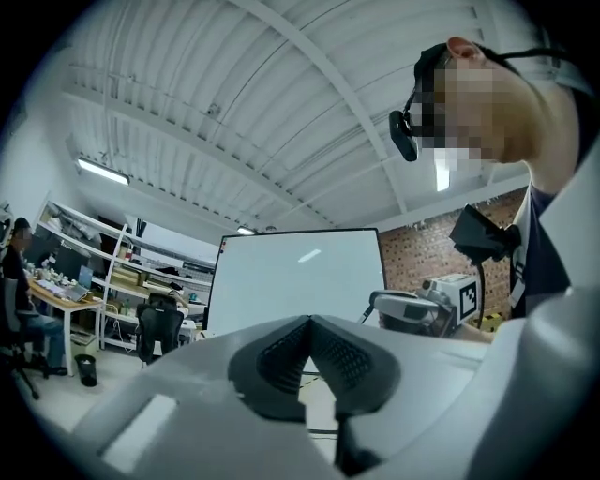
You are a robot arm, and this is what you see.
Tell me whether point (227, 196) is closer to the camera than the whiteboard at (291, 280). True or false?
=> false
Tell me whether point (280, 192) is closer to the camera than point (384, 236). True or false?
=> true
Tell me whether point (239, 304) is closer to the camera than point (421, 245). True or false?
=> true
Tell me whether point (321, 172) is closer to the camera than point (391, 262). True or false?
=> true
Estimate, in the real 3D scene, the distance from the whiteboard at (291, 280) to point (321, 172). (Unit: metres)
=> 1.53 meters
